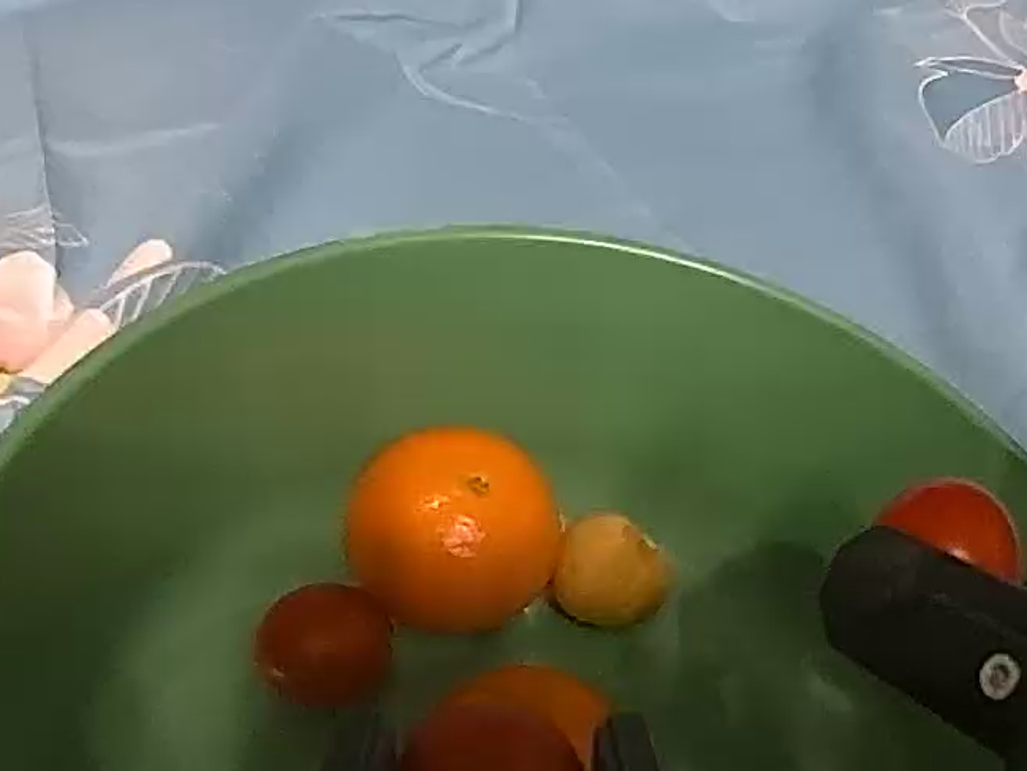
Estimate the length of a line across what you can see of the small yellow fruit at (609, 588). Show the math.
True span ≈ 2.5 cm
Edge pixels: (600, 627), (628, 518)
Span in pixels = √((628 − 600)² + (627 − 518)²) = 113 px
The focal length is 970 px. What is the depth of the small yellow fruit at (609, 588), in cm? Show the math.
Distance = focal length × true span / span in pixels = 970 × 2.5 / 113 = 21.5 cm
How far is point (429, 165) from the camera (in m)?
0.343
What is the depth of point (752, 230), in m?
0.358
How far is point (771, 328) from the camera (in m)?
0.201
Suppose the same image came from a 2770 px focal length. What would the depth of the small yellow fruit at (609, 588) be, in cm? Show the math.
Distance = focal length × true span / span in pixels = 2770 × 2.5 / 113 = 61.3 cm
